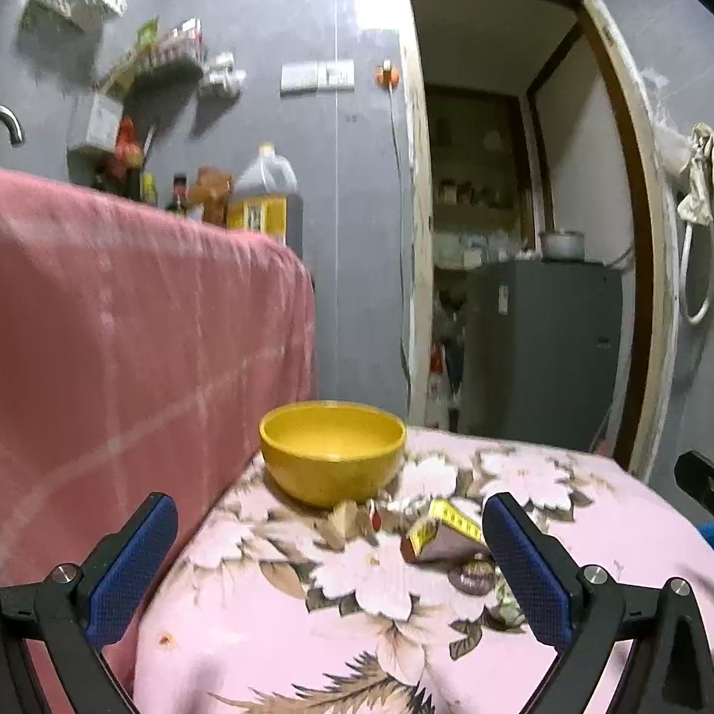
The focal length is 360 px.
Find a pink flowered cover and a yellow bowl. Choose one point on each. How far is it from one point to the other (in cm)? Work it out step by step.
Pink flowered cover: at (280, 645), depth ≈ 15.9 cm
Yellow bowl: at (345, 464), depth ≈ 27.8 cm
Gap across the image ≈ 9.0 cm
Depth gap = 27.8 - 15.9 = 11.9 cm
Straight-line distance = sqrt(gap across the image^2 + depth gap^2) = sqrt(9.0^2 + 11.9^2) = 14.9 cm
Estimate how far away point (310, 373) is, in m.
0.605
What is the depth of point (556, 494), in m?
0.287
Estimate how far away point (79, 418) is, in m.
0.137
